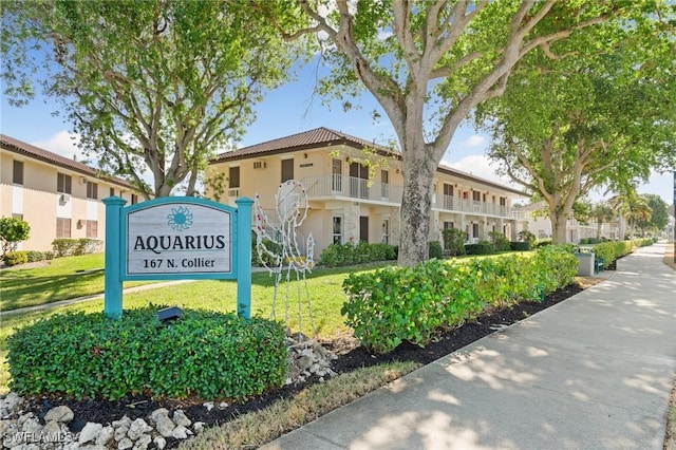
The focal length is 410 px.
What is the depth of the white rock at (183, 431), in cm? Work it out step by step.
Edges: (171, 433), (192, 433)
Actual size: about 16.7 cm
Apparent size = 192 - 171 = 21 px
Distance from the camera = focal length * actual size / apparent size = 410 * 16.7 / 21 = 326.0 cm
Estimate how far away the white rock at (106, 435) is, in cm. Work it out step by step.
Edges: (111, 427), (99, 445)
Actual size: about 16.7 cm
Apparent size = sqrt((111 - 99)^2 + (445 - 427)^2) = 22 px
Distance from the camera = focal length * actual size / apparent size = 410 * 16.7 / 22 = 311.2 cm
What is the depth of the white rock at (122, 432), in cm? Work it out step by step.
Edges: (119, 421), (119, 441)
Actual size: about 14.6 cm
Apparent size = 441 - 421 = 20 px
Distance from the camera = focal length * actual size / apparent size = 410 * 14.6 / 20 = 299.3 cm
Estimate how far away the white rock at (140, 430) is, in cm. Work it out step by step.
Edges: (127, 435), (147, 422)
Actual size: about 18.0 cm
Apparent size = sqrt((147 - 127)^2 + (435 - 422)^2) = 24 px
Distance from the camera = focal length * actual size / apparent size = 410 * 18.0 / 24 = 307.5 cm
